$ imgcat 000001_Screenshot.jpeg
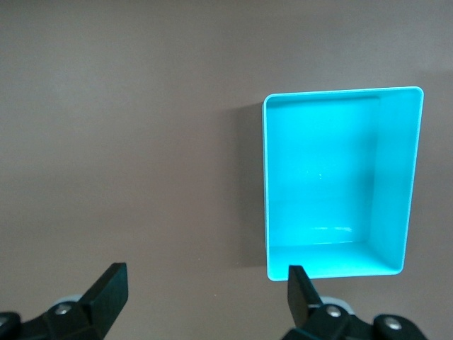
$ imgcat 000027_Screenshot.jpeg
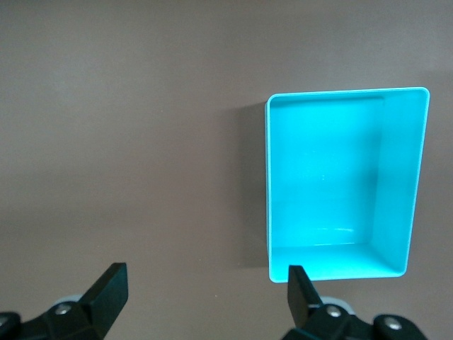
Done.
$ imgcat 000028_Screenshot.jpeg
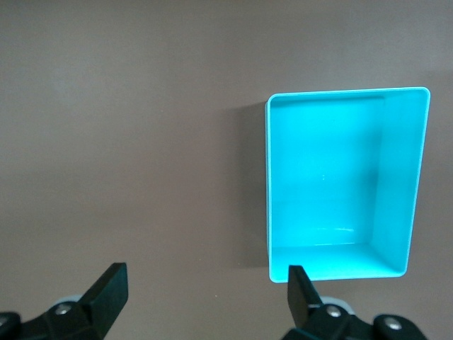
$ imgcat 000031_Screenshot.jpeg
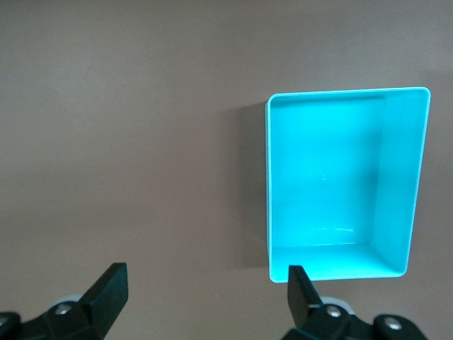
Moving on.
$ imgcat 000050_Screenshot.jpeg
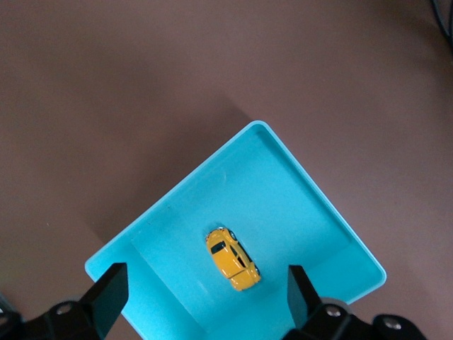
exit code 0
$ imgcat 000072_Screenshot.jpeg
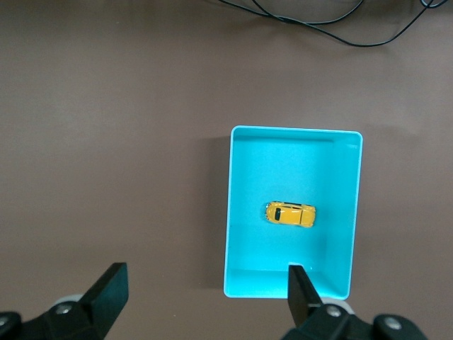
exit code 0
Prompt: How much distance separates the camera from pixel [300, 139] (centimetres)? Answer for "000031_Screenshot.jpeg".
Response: 51.7

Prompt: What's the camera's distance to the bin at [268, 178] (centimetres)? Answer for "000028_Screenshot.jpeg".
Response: 43.6

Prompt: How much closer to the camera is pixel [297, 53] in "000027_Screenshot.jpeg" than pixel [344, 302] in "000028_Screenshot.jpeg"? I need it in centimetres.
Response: 12.4

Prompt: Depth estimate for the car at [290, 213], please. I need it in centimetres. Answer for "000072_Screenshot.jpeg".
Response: 57.0

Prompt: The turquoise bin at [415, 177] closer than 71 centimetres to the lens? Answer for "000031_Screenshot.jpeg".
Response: Yes

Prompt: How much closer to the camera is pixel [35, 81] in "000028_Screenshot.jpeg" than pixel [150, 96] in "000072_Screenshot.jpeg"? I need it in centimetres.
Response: 9.1

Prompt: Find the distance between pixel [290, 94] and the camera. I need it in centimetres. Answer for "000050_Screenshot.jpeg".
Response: 39.1

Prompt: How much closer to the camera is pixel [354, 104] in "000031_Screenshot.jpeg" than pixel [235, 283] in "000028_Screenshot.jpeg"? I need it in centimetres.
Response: 9.4

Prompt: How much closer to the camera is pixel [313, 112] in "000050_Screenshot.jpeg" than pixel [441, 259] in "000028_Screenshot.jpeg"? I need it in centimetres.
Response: 19.1

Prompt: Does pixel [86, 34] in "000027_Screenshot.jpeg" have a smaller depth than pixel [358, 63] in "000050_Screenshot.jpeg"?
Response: No

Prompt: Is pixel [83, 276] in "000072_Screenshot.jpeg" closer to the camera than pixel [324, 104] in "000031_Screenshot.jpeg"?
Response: No

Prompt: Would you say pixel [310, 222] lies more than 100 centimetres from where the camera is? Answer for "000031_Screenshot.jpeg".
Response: No

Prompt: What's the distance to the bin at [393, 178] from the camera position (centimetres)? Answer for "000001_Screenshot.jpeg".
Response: 48.1

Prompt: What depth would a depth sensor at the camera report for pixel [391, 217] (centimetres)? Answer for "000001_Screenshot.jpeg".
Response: 49.2

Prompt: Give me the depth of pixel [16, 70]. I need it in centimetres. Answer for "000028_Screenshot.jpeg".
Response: 48.7

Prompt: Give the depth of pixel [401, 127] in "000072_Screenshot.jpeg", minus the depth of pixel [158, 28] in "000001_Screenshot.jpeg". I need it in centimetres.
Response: 12.2

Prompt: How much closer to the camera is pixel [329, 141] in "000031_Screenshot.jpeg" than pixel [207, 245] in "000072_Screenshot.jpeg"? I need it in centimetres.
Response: 9.0

